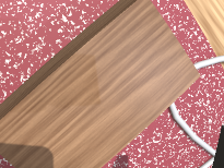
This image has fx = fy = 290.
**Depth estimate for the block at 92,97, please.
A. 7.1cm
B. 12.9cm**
B. 12.9cm

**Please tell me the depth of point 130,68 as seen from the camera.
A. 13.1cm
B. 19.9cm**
A. 13.1cm

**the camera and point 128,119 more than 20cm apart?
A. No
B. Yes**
A. No

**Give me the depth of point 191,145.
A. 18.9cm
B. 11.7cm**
A. 18.9cm

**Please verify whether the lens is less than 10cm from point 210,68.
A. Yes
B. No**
B. No

